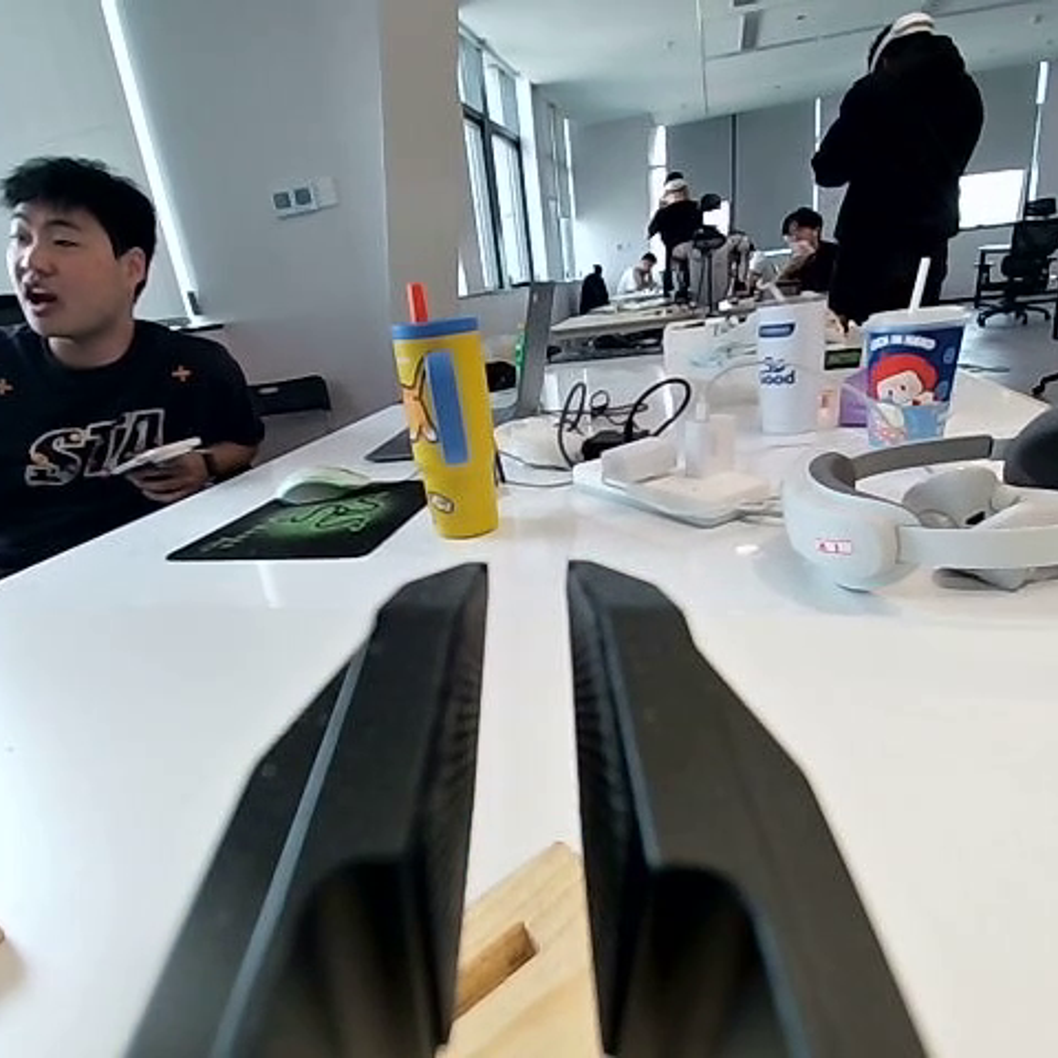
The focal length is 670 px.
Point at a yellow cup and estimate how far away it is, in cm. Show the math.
Location: (437, 353)
Edge pixels: (433, 321), (465, 535)
Apparent size = √((465 − 433)² + (535 − 321)²) = 216 px
Real size ≈ 20.1 cm
Distance = focal length × real size / apparent size = 670 × 20.1 / 216 = 62.3 cm
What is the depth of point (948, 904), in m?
0.234
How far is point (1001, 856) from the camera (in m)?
0.249
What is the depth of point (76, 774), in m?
0.370
